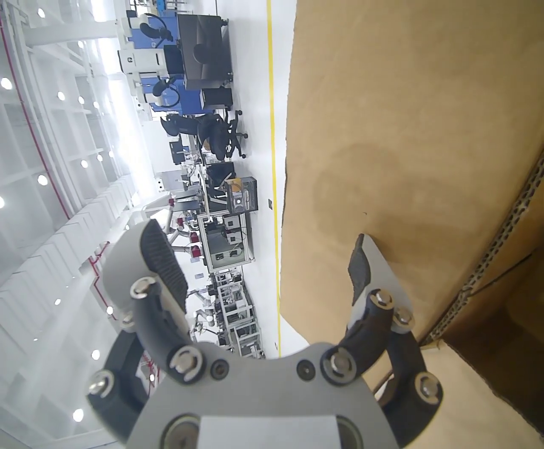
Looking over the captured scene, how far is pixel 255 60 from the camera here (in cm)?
200.5

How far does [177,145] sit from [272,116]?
3.456 metres

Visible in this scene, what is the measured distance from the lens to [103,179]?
5339 millimetres

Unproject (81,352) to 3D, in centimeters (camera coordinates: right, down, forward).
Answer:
(-362.3, 249.4, 372.5)

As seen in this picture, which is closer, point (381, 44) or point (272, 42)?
point (381, 44)

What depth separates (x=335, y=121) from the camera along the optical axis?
0.113 meters

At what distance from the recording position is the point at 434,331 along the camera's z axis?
0.368 ft

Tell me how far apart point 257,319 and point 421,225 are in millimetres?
4968

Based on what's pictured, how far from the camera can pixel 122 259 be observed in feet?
0.271

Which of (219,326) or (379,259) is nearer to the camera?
(379,259)

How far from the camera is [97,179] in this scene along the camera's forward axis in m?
5.210

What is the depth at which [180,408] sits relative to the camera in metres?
0.050

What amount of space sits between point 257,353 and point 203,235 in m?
3.251

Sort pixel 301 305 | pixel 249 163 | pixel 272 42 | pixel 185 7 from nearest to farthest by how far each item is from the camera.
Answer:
1. pixel 301 305
2. pixel 272 42
3. pixel 249 163
4. pixel 185 7

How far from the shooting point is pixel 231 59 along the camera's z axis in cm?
270.9

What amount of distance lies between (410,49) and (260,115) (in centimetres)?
237.8

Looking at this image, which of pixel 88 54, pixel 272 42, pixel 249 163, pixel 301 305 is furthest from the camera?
pixel 88 54

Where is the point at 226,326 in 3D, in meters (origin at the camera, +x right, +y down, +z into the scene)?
(-0.876, 2.304, 4.641)

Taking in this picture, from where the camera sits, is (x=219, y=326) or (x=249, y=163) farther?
(x=219, y=326)

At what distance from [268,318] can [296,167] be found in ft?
12.630

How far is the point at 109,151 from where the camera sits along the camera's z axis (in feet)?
16.929

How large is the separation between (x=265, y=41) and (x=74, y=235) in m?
4.677

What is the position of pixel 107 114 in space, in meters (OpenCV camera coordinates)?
(-3.897, -2.776, 4.784)
